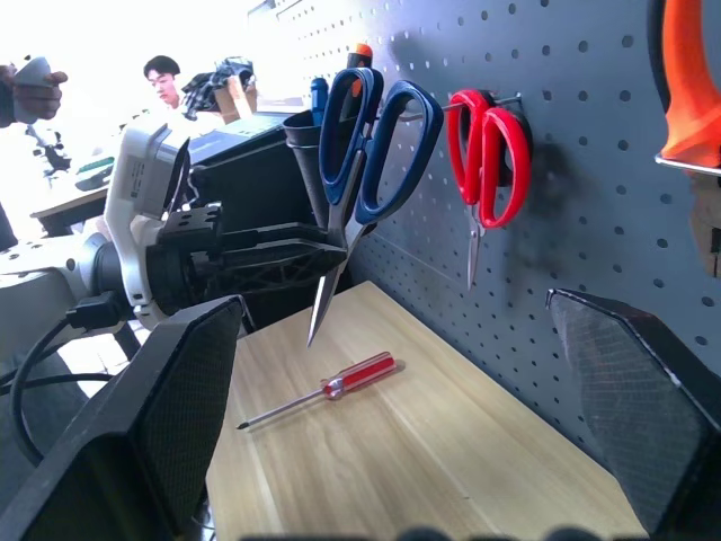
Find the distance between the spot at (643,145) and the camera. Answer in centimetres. Roughly 20.9 centimetres
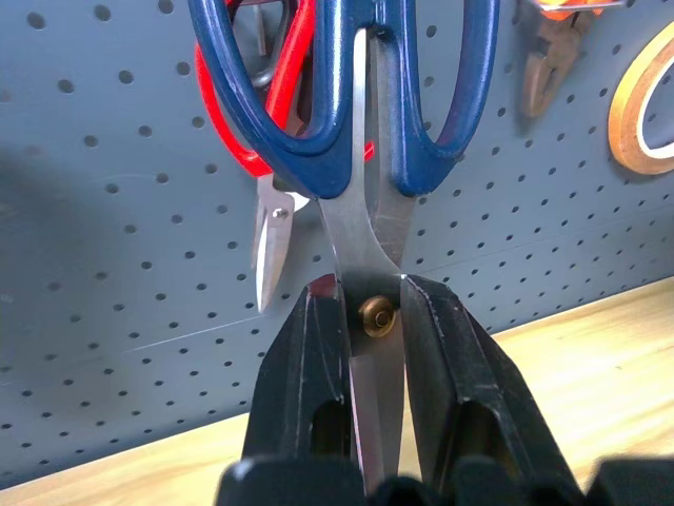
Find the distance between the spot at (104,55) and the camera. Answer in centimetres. Roughly 17.4 centimetres
